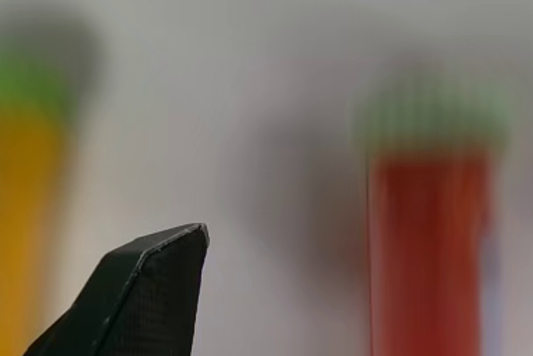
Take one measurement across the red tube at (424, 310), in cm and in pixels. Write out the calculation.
Actual size: about 2.4 cm
Endpoints: (370, 310), (479, 310)
Size in pixels = 479 - 370 = 109 px
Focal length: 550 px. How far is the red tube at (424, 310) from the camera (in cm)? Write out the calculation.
Depth = focal length * actual size / size in pixels = 550 * 2.4 / 109 = 12.1 cm
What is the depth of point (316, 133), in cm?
13.1
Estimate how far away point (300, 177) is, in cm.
13.1
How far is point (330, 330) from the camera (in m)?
0.131
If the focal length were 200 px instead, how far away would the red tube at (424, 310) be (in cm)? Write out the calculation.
Depth = focal length * actual size / size in pixels = 200 * 2.4 / 109 = 4.4 cm
